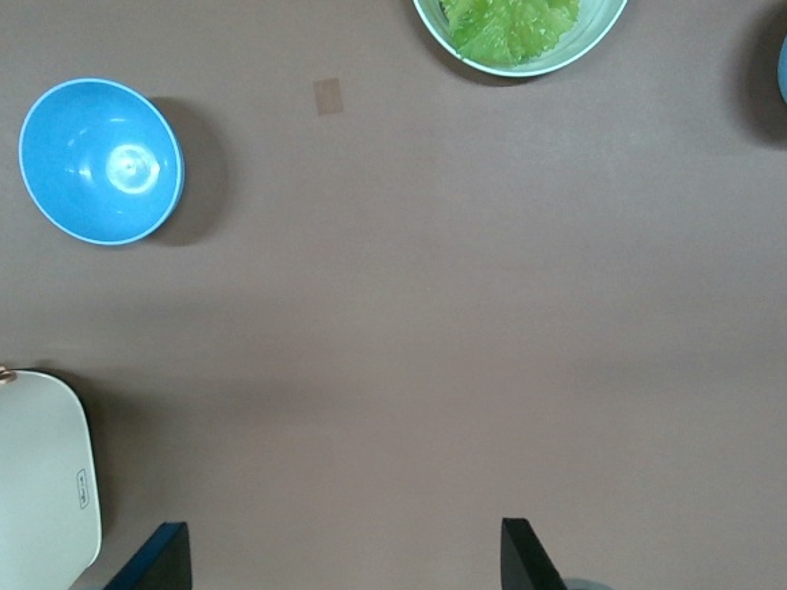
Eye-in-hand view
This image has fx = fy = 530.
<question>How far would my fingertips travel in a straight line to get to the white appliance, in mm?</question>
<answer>410 mm</answer>
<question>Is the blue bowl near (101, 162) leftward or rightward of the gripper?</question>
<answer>left</answer>
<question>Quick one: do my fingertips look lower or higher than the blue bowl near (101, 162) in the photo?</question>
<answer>lower</answer>
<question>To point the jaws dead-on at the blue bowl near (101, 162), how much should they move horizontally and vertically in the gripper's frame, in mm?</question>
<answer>left by 245 mm, up by 188 mm</answer>
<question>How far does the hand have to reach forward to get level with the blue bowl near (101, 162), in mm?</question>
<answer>327 mm</answer>
